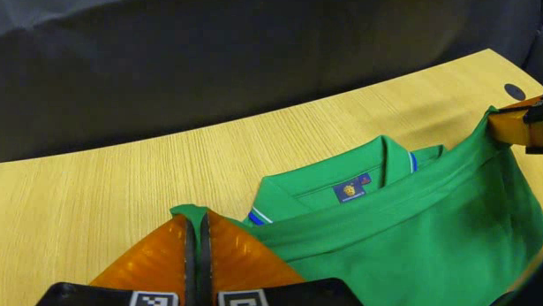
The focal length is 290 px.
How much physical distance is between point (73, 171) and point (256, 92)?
24.2cm

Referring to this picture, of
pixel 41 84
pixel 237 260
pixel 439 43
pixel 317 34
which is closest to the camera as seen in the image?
pixel 237 260

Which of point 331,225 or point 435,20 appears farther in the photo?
point 435,20

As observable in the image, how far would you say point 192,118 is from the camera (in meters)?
0.33

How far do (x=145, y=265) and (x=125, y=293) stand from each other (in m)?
0.03

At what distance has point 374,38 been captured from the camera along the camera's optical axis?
1.063 ft

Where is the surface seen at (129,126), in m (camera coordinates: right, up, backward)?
(-0.167, 0.032, -0.302)

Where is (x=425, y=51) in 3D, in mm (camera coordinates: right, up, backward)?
(257, 160, -380)

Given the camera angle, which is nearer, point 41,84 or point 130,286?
point 130,286

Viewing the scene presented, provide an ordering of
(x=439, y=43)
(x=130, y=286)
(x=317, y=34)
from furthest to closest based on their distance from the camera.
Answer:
(x=439, y=43) > (x=317, y=34) > (x=130, y=286)

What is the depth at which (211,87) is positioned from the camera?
30.0 cm

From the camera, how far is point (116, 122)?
0.959 feet

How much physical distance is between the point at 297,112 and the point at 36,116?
31.2cm

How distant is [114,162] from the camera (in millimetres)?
280

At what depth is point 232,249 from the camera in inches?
4.62

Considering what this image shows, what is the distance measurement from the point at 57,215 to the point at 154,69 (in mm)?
207

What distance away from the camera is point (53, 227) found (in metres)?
0.22

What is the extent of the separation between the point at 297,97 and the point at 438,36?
272 mm

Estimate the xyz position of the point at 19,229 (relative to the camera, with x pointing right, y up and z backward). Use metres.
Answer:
(-0.254, -0.115, -0.205)

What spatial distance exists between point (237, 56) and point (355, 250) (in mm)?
243

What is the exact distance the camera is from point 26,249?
7.57 inches

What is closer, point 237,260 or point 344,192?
point 237,260

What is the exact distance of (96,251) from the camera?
0.21 metres
